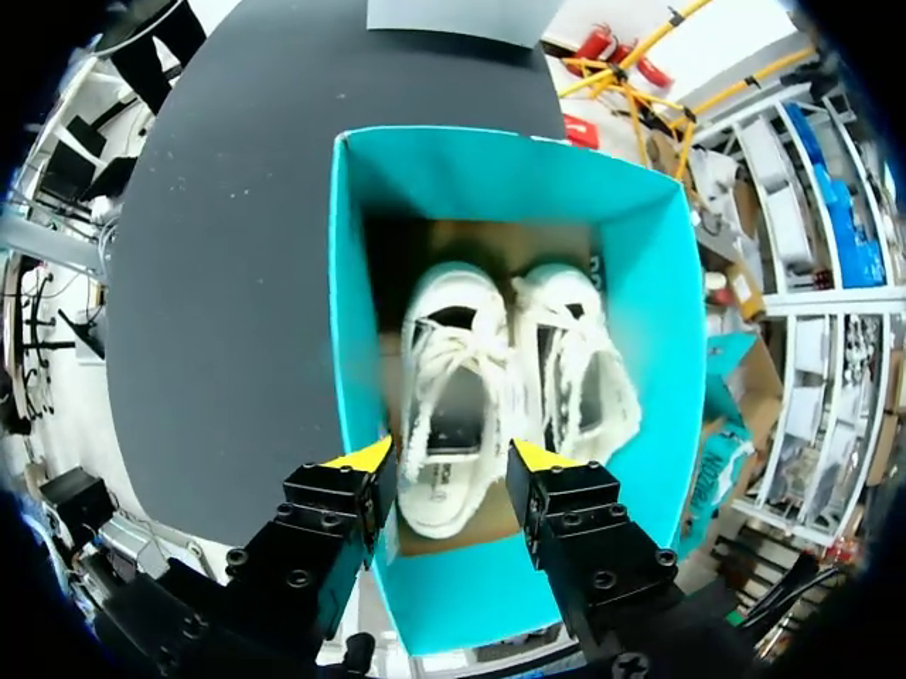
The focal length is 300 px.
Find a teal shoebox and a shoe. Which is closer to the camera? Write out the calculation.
Teal shoebox: at (429, 163), depth ≈ 18.1 cm
Shoe: at (455, 352), depth ≈ 22.1 cm
Depths: 18.1 < 22.1
Closer: teal shoebox
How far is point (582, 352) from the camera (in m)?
0.24
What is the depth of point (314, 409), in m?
0.28
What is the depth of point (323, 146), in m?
0.27
